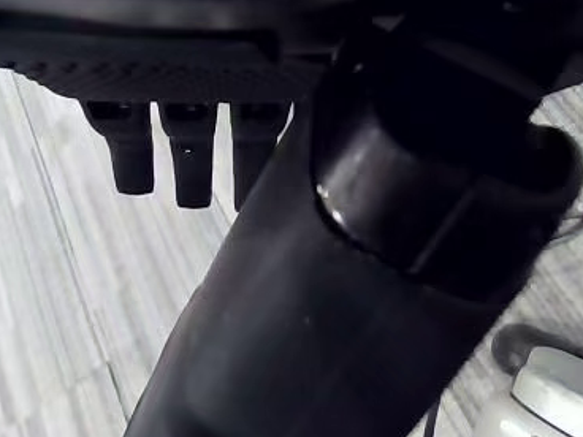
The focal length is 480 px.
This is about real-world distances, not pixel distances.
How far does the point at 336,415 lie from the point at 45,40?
0.066 m

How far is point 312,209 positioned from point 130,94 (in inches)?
1.47

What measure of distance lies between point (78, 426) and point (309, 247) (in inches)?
37.67

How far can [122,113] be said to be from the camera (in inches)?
4.41

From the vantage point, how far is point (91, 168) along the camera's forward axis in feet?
2.967

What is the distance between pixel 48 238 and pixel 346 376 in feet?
3.282

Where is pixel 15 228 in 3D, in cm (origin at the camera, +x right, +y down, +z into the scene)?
(-58.8, 2.3, 97.8)

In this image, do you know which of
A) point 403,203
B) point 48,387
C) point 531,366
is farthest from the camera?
point 48,387

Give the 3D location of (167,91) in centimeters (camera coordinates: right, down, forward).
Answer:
(-2.0, -2.0, 7.3)

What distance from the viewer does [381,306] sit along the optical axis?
63 mm

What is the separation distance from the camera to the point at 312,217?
2.40 inches

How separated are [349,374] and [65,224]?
96.5 centimetres

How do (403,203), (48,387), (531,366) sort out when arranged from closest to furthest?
(403,203), (531,366), (48,387)

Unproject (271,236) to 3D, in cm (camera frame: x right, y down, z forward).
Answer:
(-0.3, 0.3, 6.6)

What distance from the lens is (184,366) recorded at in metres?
0.087

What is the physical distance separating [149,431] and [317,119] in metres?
0.072

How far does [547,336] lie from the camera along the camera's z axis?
556 millimetres

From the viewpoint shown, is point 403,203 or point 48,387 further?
point 48,387

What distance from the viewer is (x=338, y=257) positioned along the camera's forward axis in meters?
0.062

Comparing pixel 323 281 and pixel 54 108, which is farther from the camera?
pixel 54 108

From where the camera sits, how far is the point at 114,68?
0.064 meters

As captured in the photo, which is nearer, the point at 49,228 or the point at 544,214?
the point at 544,214

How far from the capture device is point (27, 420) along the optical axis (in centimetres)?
90.6
